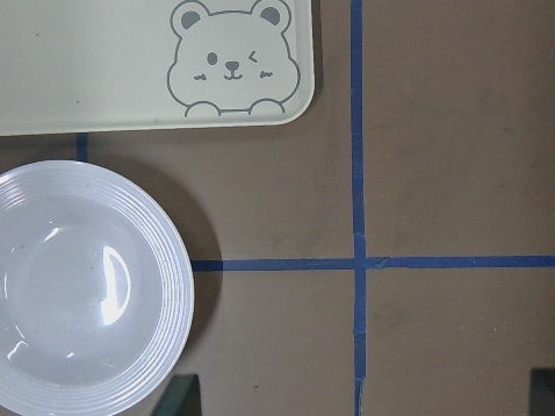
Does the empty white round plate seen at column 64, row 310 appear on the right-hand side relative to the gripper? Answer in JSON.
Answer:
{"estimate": false}
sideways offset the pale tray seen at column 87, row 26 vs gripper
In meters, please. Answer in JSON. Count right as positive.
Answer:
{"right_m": -0.217}
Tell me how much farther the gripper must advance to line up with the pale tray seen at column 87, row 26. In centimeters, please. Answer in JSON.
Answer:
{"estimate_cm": 32.5}
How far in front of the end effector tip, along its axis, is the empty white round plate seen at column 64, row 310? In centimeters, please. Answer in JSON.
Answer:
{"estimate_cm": 31.1}
